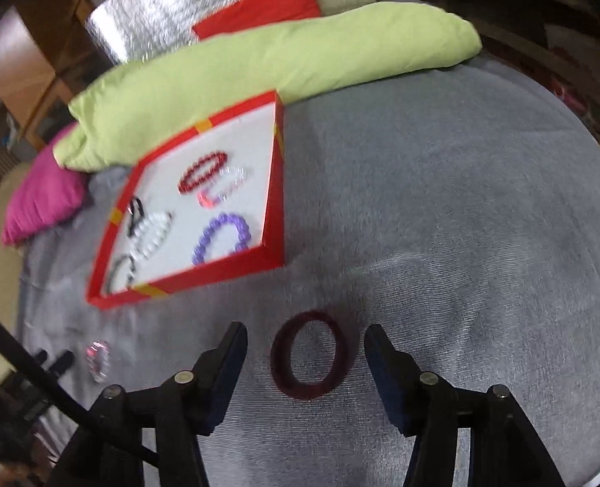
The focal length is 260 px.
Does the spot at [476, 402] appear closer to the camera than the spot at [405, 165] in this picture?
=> Yes.
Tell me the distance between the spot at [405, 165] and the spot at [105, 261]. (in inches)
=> 14.7in.
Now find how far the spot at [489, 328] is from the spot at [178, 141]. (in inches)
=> 17.7in.
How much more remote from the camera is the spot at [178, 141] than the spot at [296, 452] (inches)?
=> 9.8in.
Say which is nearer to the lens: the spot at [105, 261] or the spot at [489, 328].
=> The spot at [489, 328].
